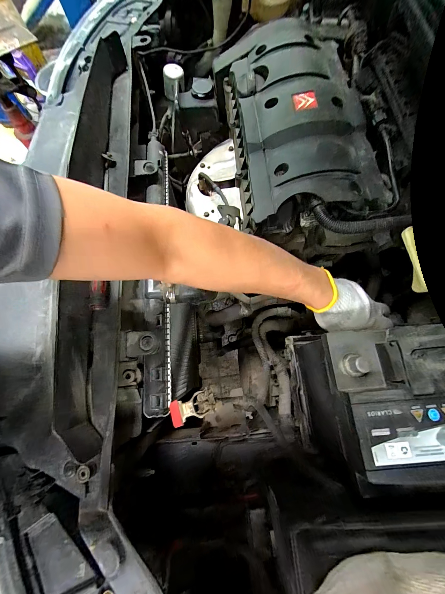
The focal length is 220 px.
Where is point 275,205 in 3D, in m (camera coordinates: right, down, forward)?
(0.083, -0.143, 0.349)

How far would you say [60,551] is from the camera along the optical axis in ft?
0.900

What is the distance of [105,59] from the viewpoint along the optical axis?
0.501 meters

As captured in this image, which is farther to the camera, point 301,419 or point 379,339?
point 301,419

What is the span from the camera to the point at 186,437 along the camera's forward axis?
46.5 centimetres

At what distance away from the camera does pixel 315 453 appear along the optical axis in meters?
0.361

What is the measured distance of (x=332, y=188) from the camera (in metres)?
0.319

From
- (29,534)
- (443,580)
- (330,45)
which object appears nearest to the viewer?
(443,580)

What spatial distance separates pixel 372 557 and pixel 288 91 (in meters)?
0.598

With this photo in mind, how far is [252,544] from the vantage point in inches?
13.47

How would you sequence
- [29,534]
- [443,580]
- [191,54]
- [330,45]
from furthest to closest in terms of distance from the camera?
1. [191,54]
2. [330,45]
3. [29,534]
4. [443,580]

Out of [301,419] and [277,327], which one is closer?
[301,419]

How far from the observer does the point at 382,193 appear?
338 mm

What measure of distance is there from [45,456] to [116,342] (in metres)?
0.189

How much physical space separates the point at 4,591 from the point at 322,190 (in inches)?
25.03

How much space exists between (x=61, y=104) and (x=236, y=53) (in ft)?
1.481

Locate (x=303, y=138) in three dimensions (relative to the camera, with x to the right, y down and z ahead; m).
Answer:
(0.129, -0.252, 0.356)

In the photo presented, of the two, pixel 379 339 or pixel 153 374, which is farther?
pixel 153 374

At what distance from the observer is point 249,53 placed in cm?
45.1

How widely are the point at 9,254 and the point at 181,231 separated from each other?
12.6 cm

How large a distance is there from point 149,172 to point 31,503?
0.543 meters

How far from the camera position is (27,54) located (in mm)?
1494

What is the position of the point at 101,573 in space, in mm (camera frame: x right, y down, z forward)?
(-142, 325, 263)
